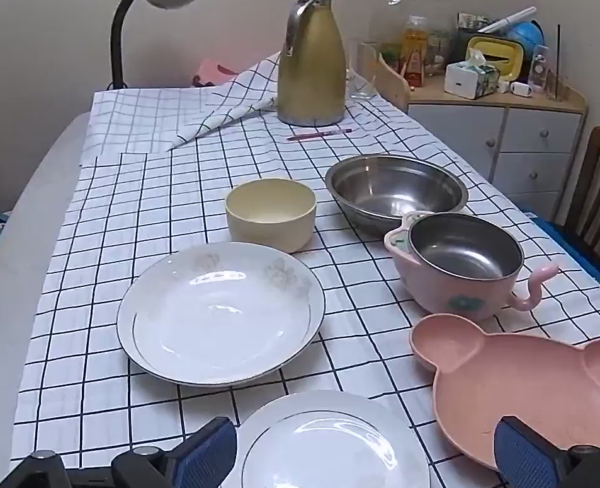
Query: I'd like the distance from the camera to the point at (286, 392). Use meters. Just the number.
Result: 0.40
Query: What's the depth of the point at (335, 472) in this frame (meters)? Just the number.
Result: 0.33
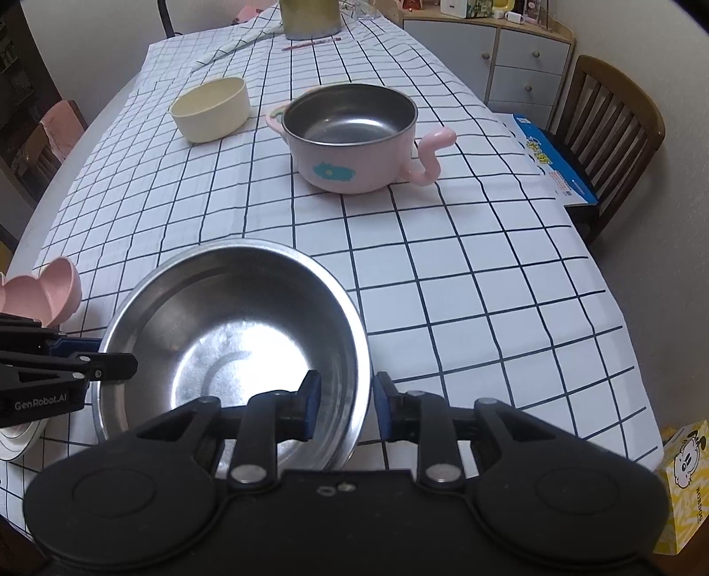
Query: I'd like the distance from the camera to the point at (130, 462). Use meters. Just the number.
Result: 0.05
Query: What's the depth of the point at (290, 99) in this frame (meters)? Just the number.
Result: 0.42
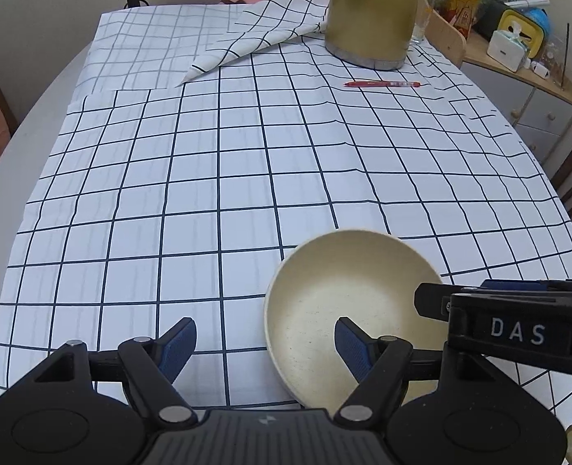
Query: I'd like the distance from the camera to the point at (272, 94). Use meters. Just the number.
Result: 0.36
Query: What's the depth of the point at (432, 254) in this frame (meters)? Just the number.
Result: 0.25
